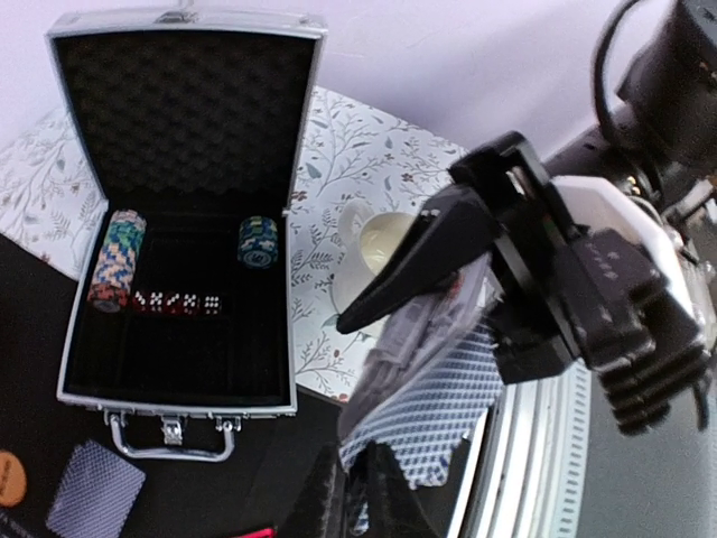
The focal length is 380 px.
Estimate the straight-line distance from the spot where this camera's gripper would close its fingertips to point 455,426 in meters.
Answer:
0.034

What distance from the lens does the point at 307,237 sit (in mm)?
425

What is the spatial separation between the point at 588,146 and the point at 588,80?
51.9 cm

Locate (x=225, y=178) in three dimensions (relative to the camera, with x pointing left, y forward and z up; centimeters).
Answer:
(12.9, 35.7, 8.5)

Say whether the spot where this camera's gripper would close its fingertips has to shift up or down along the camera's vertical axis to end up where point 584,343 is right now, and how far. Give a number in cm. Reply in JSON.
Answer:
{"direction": "up", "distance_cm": 3.6}

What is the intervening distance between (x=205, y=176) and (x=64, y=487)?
1.034 ft

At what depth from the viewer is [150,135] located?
11.48 inches

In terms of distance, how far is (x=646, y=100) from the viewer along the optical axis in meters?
0.112

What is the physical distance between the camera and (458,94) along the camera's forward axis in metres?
0.610

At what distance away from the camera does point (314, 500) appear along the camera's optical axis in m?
0.066

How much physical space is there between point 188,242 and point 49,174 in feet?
0.806

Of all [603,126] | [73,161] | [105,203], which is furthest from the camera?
[73,161]

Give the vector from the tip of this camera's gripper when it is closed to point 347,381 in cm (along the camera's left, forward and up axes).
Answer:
(0.7, 25.0, -5.7)

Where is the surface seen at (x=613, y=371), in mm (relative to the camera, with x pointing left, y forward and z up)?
(-48, 58, -20)

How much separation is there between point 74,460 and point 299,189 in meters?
0.382

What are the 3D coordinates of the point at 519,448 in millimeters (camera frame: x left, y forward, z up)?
(-169, 339, -191)

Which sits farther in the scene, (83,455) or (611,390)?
(83,455)

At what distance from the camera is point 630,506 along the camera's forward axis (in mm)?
317

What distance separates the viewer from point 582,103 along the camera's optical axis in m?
0.535

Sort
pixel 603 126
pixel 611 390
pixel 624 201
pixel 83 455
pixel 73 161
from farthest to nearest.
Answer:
1. pixel 73 161
2. pixel 83 455
3. pixel 603 126
4. pixel 624 201
5. pixel 611 390

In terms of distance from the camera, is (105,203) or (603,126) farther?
(105,203)

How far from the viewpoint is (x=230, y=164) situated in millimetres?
340

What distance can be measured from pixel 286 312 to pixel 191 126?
184 millimetres

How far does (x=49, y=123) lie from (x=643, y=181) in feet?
2.245

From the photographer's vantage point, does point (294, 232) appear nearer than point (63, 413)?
No

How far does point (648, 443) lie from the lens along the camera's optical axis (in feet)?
1.224

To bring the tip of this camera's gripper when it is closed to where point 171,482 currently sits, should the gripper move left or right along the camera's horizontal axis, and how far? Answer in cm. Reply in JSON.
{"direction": "left", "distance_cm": 14.9}
